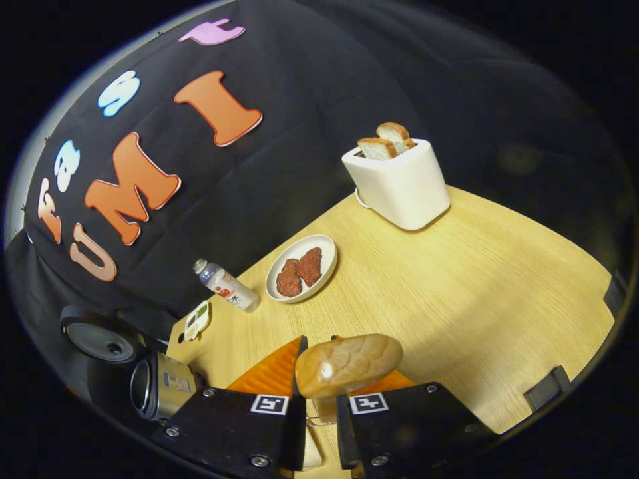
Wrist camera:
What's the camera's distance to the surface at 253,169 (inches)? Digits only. 22.4
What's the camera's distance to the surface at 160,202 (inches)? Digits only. 20.8
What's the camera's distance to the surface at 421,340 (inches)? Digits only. 8.8
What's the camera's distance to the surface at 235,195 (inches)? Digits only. 23.4
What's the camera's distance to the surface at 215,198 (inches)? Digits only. 22.9
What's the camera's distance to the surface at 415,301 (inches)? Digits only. 10.8
